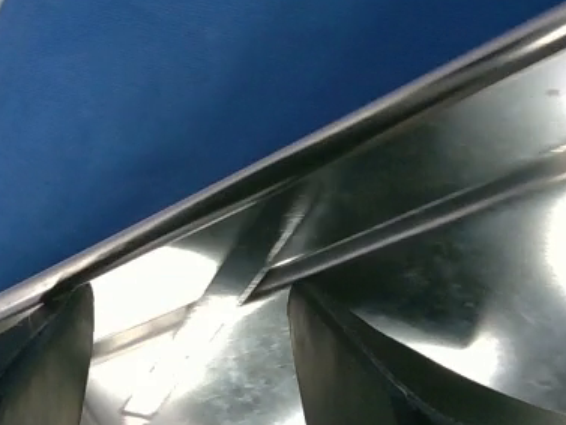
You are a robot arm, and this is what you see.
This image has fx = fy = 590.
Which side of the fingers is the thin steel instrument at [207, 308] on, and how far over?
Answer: 0.004 m right
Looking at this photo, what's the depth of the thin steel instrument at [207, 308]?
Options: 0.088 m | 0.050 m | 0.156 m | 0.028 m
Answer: 0.156 m
